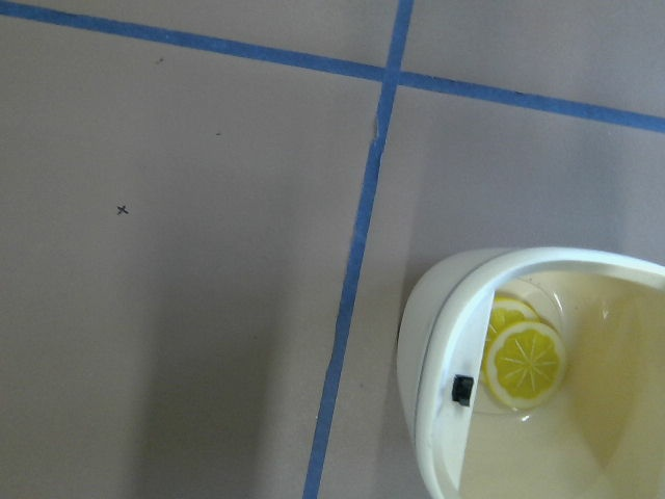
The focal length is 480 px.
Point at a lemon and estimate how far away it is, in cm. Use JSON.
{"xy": [525, 366], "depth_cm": 32.5}
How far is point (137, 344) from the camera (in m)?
0.338
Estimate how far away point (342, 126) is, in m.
0.332
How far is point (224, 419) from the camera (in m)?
0.338
